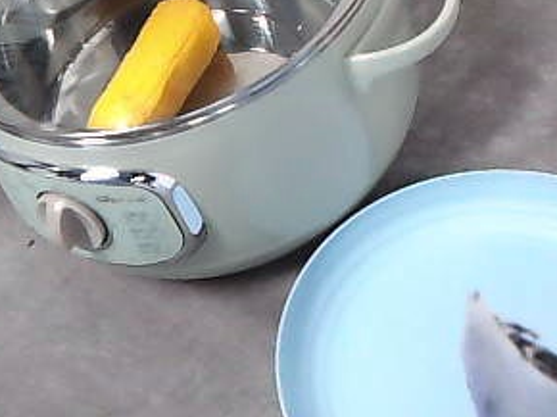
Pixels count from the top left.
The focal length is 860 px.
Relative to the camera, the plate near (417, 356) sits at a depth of 43.0 cm.
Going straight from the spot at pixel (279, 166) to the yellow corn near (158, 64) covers 11.4 cm.
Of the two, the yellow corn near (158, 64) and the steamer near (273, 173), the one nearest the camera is the steamer.
